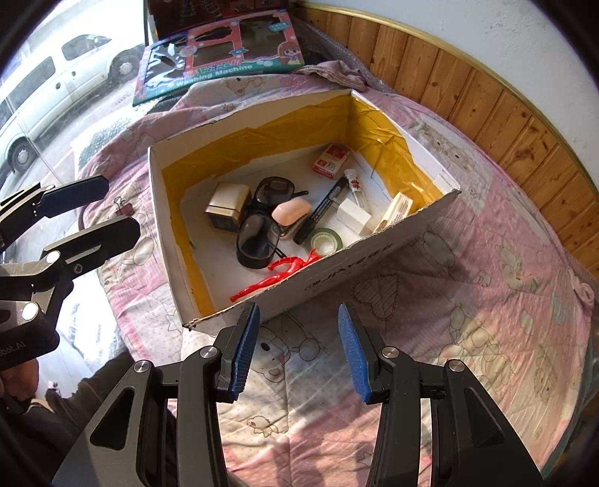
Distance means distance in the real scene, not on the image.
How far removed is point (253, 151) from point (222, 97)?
28.8 centimetres

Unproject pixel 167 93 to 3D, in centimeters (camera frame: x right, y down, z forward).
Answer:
(-33.7, -40.4, 43.1)

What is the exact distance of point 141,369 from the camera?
60 millimetres

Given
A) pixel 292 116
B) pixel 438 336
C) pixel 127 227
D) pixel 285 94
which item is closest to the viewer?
pixel 127 227

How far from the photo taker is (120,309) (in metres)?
0.246

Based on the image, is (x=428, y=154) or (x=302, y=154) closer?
(x=428, y=154)

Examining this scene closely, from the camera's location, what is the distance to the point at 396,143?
26.9 centimetres

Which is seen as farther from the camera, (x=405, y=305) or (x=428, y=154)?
(x=405, y=305)

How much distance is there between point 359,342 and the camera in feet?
0.271

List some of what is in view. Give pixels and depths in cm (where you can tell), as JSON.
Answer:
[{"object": "pink soap-like block", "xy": [292, 210], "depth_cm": 28.9}, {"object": "black marker", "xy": [324, 210], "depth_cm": 32.4}, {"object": "box", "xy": [344, 265]}, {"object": "binder clip", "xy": [122, 206], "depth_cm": 32.1}, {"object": "tape roll", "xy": [326, 240], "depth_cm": 30.4}, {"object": "red packet", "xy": [331, 159], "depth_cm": 35.6}]

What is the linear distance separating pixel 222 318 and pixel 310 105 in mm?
299

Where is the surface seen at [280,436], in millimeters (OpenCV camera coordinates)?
(-18, 213, 197)

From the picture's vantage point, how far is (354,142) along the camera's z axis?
13.92 inches

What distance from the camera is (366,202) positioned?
0.338 metres

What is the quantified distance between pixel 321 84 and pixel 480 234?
529mm

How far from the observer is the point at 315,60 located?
544 millimetres

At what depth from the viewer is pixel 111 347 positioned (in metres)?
0.220

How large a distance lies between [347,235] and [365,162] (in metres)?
0.140
